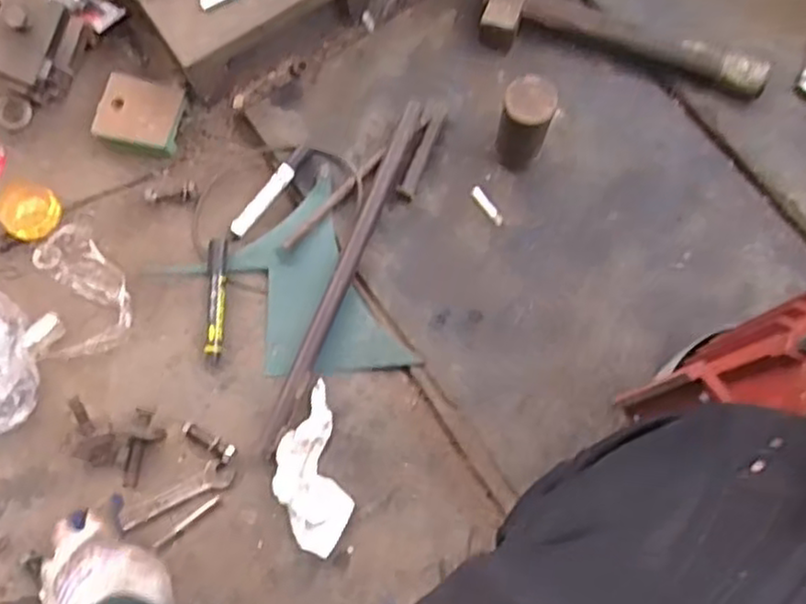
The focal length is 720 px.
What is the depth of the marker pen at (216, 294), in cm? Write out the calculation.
Edge pixels: (218, 238), (213, 366)
True size parallel to the image plane ≈ 13.4 cm
Size in the image = √((218 - 213)² + (366 - 238)²) = 128 px
Distance from the camera = focal length · true size / size in the image = 720 · 13.4 / 128 = 75.4 cm
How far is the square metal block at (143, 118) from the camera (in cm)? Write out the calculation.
Edge pixels: (97, 106), (178, 125)
True size parallel to the image plane ≈ 9.2 cm
Size in the image = √((178 - 97)² + (125 - 106)²) = 83 px
Distance from the camera = focal length · true size / size in the image = 720 · 9.2 / 83 = 79.8 cm
